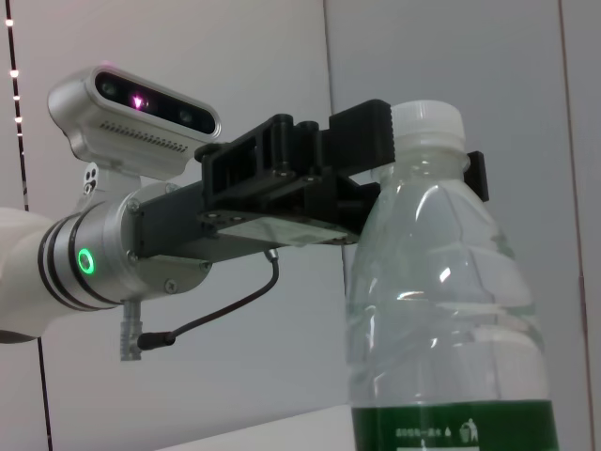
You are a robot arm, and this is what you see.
Operator: What distance is the spot at (343, 50) from the camera at?
A) 0.78 meters
B) 1.41 meters
Robot: A)
Operator: From the viewpoint of this shot, is the spot at (110, 294) under 0.51 meters away?
A) No
B) Yes
Robot: B)
Operator: From where this photo was taken, how far away is the spot at (100, 385)?
A) 0.71 meters
B) 1.37 meters
Robot: A)
Operator: How far away from the viewer does the spot at (277, 27) sit?
A) 7.66 meters
B) 3.58 meters
C) 0.78 meters
D) 1.67 meters
Robot: C)
Operator: Which would the camera see as farther away: the spot at (369, 58) or the spot at (518, 100)?
A) the spot at (518, 100)
B) the spot at (369, 58)
Robot: B)
